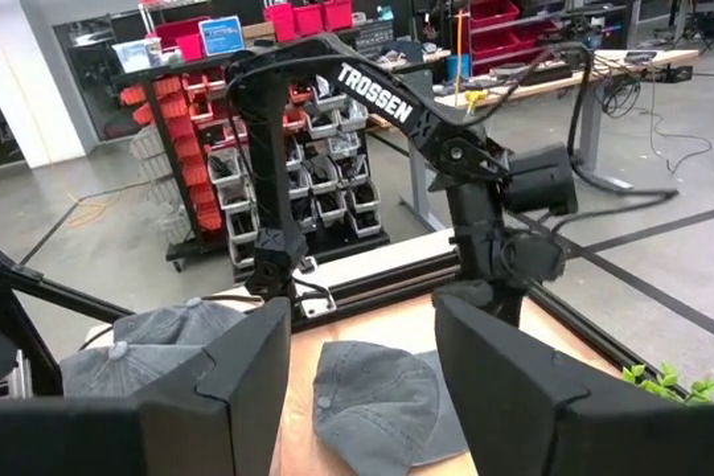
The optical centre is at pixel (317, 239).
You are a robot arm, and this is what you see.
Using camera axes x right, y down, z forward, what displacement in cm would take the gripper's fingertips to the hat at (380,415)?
(5.4, 16.5, 33.8)
